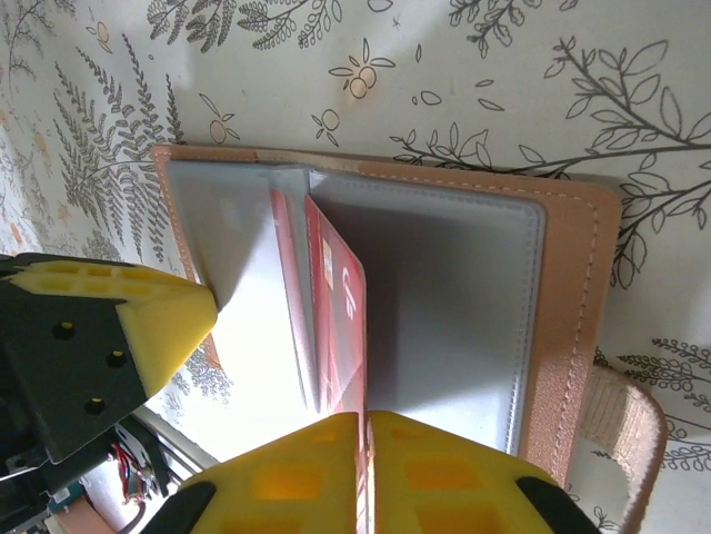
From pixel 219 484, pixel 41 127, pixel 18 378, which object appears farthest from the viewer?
pixel 41 127

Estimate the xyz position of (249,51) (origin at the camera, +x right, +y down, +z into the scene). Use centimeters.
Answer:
(-3.2, -6.3, 12.6)

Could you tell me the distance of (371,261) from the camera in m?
0.115

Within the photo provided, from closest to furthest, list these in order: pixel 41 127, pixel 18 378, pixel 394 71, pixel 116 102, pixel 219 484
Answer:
pixel 219 484
pixel 394 71
pixel 18 378
pixel 116 102
pixel 41 127

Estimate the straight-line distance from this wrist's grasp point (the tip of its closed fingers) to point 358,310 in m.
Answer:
0.027

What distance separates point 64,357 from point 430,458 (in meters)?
0.118

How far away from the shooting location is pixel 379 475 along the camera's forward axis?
0.065 m

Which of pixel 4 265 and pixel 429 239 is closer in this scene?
pixel 429 239

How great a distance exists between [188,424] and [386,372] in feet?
0.693

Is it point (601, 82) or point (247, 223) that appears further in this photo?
point (247, 223)

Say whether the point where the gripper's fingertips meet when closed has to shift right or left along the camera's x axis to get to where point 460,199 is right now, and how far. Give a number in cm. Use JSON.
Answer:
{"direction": "right", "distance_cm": 2.0}

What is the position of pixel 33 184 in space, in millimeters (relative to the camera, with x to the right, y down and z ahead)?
(-223, -57, 295)

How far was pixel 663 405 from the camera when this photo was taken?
0.090 meters

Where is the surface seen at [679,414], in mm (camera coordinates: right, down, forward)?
(67, 31, 89)

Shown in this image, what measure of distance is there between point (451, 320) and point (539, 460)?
40mm

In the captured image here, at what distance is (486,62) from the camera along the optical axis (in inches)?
3.42

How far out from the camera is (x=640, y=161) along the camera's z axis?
0.253 feet

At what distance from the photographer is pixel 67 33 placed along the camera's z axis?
0.616ft

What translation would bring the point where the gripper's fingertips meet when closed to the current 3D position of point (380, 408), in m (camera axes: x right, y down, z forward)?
(0.006, 0.009, 0.043)

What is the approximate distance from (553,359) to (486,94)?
0.058m

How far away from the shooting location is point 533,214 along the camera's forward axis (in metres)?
0.083

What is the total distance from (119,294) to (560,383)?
133 millimetres

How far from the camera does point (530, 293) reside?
8.9 centimetres

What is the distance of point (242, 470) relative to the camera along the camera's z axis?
6.7 cm

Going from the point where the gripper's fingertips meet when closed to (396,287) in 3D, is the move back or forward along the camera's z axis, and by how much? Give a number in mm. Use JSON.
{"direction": "forward", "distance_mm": 20}

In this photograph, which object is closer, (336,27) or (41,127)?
(336,27)

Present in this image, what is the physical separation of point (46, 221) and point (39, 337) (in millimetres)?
234
